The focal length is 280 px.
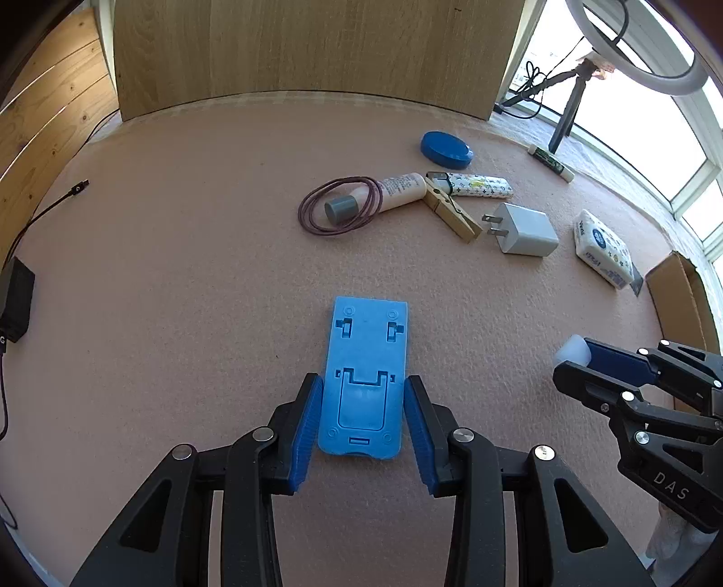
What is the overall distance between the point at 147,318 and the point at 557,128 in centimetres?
53.1

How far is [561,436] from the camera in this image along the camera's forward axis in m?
0.13

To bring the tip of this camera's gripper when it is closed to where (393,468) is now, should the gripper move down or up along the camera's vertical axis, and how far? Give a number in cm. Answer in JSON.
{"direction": "down", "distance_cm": 4.3}

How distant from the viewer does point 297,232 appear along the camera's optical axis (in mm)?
167

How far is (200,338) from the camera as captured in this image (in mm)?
131

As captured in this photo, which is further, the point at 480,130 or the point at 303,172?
the point at 480,130

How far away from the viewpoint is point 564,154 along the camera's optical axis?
0.32 meters

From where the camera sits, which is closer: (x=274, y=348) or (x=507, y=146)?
(x=274, y=348)

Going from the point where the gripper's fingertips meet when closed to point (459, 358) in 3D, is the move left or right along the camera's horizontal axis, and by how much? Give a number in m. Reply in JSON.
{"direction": "right", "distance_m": 0.054}

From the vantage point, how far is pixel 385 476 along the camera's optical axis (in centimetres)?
11.6

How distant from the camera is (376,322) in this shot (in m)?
0.13

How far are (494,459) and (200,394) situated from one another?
13.2 centimetres

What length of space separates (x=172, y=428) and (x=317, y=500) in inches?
3.23

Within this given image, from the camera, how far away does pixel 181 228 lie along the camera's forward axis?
0.16 metres

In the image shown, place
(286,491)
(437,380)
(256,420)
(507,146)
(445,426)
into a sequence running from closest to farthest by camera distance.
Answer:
1. (286,491)
2. (445,426)
3. (256,420)
4. (437,380)
5. (507,146)

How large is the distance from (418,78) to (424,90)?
0.02 metres

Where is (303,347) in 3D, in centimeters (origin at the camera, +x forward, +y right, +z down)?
(13.8, -3.0, 2.0)

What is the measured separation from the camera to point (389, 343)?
0.427 ft

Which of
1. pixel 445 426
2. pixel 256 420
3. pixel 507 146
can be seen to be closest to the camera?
pixel 445 426

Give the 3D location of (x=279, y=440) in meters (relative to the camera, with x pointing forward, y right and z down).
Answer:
(0.077, -0.026, 0.041)

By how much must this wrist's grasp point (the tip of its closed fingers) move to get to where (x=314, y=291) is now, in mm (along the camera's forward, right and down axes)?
(21, -27, -44)

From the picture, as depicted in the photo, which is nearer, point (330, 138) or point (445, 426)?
point (445, 426)

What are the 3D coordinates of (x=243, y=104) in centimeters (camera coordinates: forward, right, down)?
(24.1, -14.1, -24.0)

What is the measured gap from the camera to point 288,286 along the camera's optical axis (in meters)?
0.15

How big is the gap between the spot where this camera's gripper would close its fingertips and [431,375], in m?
0.04

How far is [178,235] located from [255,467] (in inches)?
6.44

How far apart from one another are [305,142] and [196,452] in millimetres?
239
